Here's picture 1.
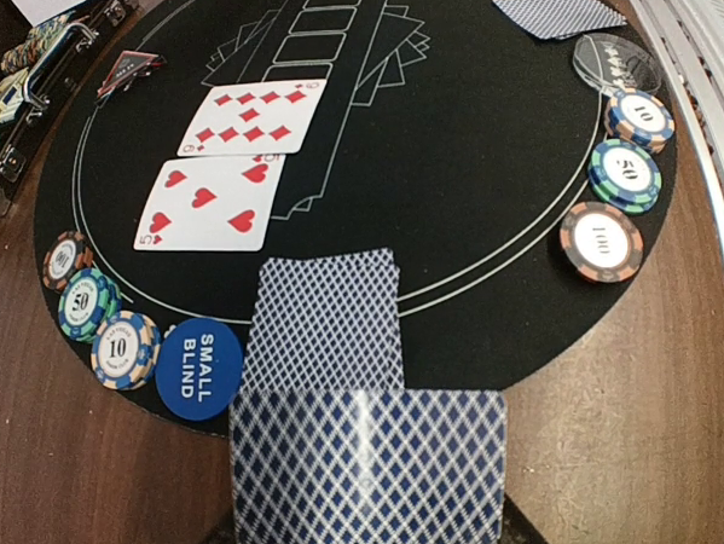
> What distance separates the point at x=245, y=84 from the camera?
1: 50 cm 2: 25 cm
2
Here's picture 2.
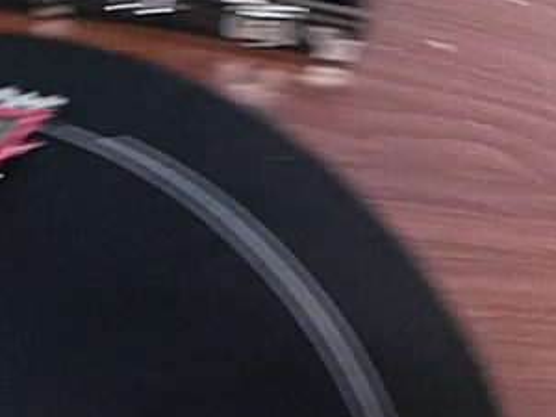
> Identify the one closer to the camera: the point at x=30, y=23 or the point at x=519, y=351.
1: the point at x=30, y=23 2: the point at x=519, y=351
2
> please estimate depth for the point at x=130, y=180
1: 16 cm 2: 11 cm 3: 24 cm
3
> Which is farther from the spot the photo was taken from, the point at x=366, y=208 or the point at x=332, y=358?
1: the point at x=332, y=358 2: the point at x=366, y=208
2
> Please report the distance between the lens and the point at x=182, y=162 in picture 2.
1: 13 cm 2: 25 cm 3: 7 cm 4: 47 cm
2
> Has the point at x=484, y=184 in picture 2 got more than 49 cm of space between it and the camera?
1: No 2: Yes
1
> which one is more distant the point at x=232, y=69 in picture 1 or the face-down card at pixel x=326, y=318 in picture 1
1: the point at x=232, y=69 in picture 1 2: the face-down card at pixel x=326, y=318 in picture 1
1
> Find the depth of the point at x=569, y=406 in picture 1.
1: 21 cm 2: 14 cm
2
